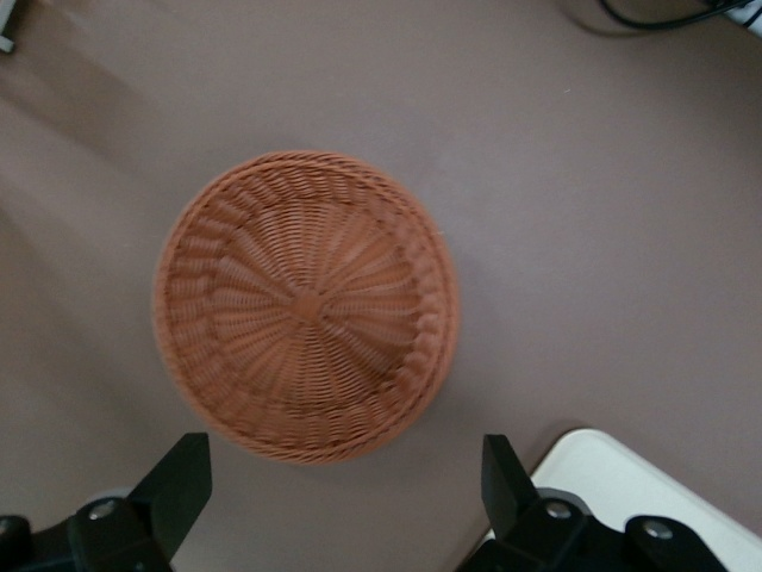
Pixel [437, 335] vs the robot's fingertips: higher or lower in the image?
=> In the image, pixel [437, 335] appears higher than the robot's fingertips.
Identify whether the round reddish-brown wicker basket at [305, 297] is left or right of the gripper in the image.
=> Hmm, left.
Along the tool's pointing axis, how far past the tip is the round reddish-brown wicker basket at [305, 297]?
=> I'd say 12.1 inches.
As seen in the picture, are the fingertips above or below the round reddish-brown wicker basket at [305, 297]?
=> The fingertips appear below the round reddish-brown wicker basket at [305, 297] in the picture.
